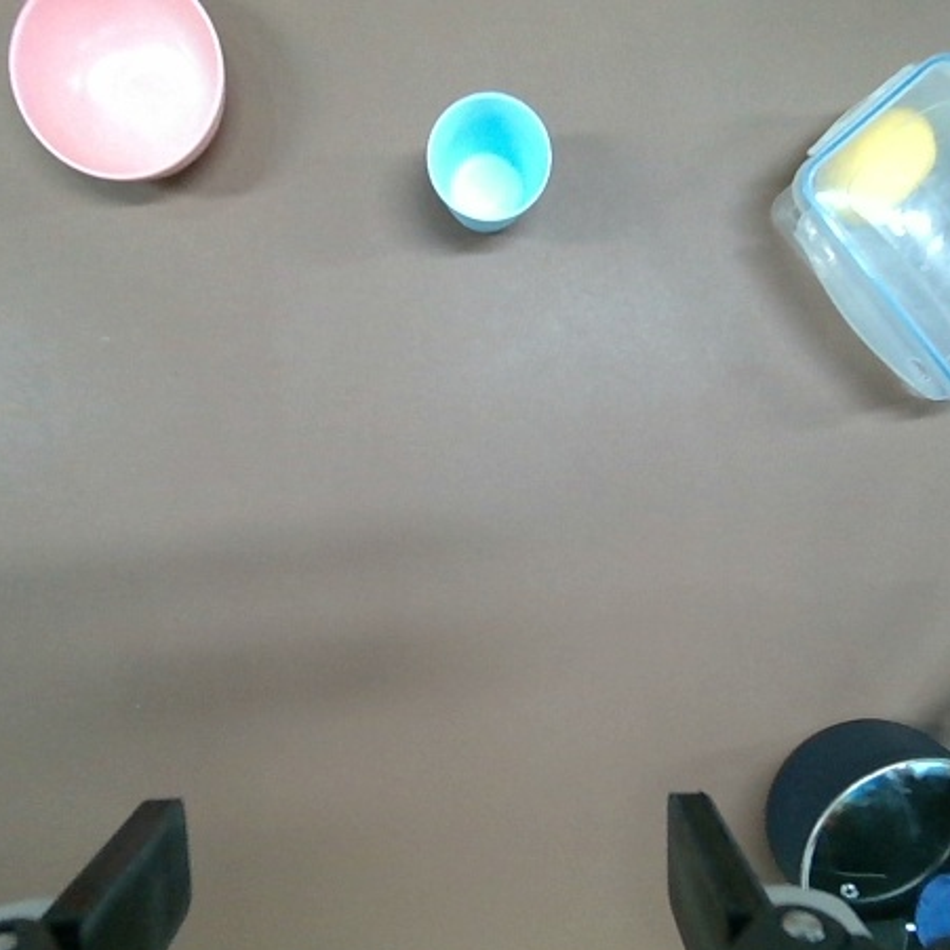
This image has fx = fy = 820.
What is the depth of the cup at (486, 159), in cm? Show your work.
True span ≈ 8.5 cm
Endpoints: (445, 201), (534, 111)
Span in pixels = sqrt((534 - 445)^2 + (201 - 111)^2) = 127 px
Distance from the camera = focal length * true span / span in pixels = 820 * 8.5 / 127 = 54.9 cm
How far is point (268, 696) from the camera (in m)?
0.621
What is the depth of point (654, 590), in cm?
61.5
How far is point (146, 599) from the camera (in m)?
0.611
